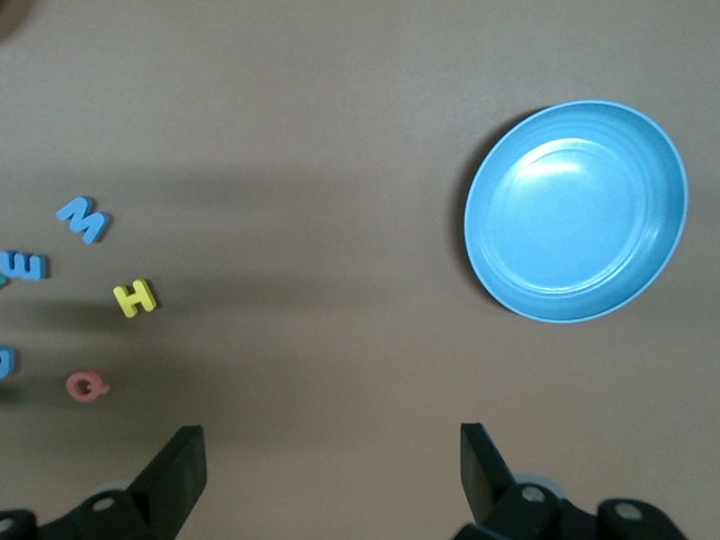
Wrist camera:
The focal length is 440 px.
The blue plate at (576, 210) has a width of 19.7 centimetres.
